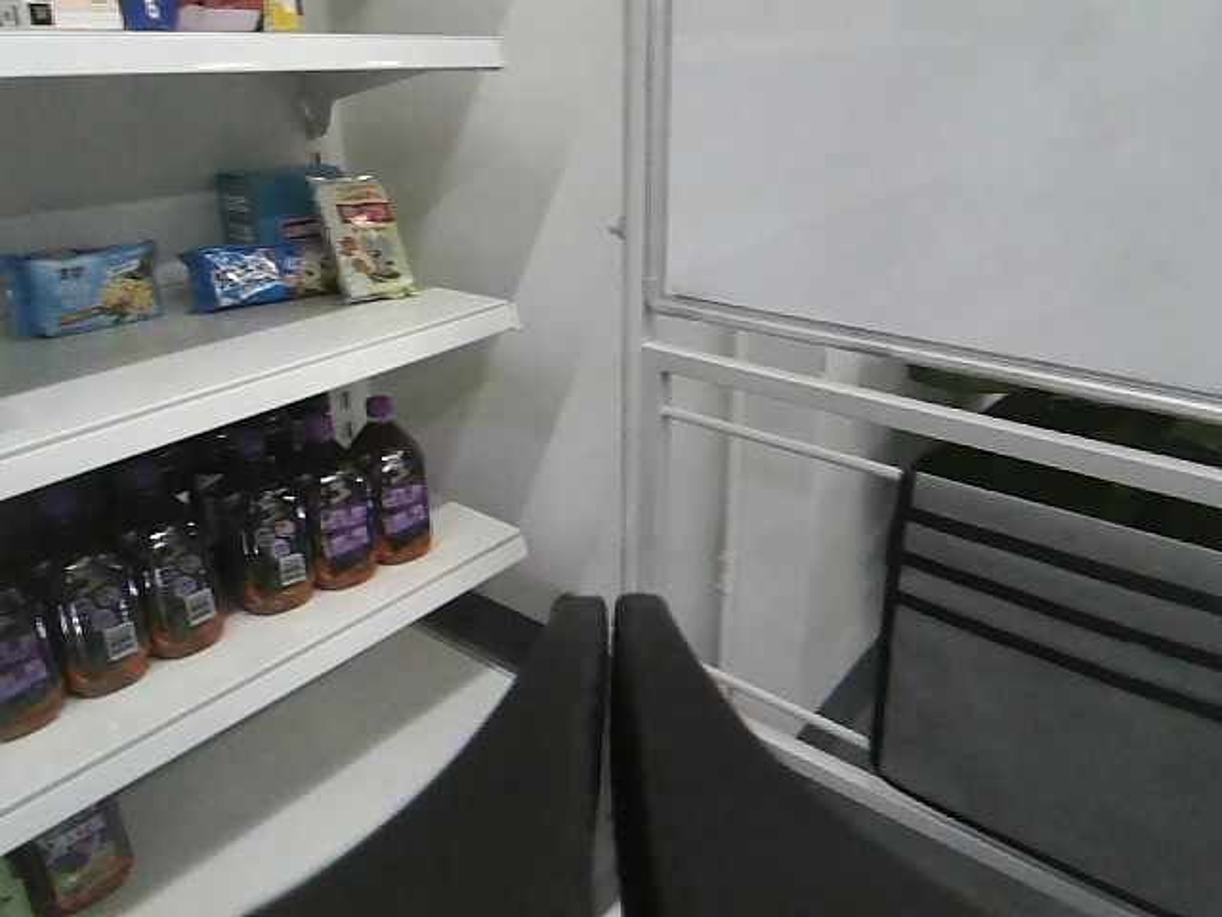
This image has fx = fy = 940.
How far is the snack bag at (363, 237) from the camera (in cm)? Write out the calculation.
True size ≈ 15.2 cm
Edges: (347, 177), (380, 297)
Size in pixels = √((380 − 347)² + (297 − 177)²) = 124 px
Depth = focal length × true size ÷ size in pixels = 940 × 15.2 ÷ 124 = 115.2 cm
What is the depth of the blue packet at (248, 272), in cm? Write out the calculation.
True size ≈ 15.9 cm
Edges: (192, 282), (331, 259)
Size in pixels = √((331 − 192)² + (282 − 259)²) = 141 px
Depth = focal length × true size ÷ size in pixels = 940 × 15.9 ÷ 141 = 106.0 cm
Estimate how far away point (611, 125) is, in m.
1.176
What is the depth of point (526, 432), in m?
1.453
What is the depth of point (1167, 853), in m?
0.680
